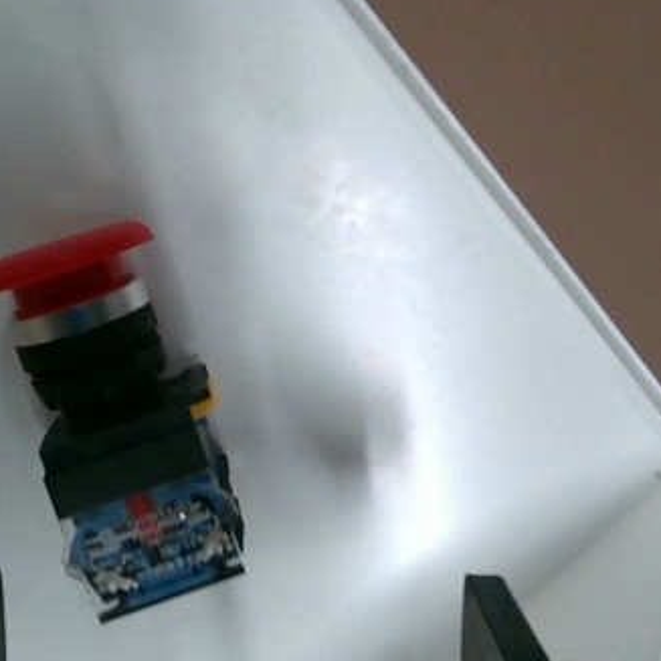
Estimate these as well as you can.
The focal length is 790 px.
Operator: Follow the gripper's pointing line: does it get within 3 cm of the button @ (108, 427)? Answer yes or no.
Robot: No.
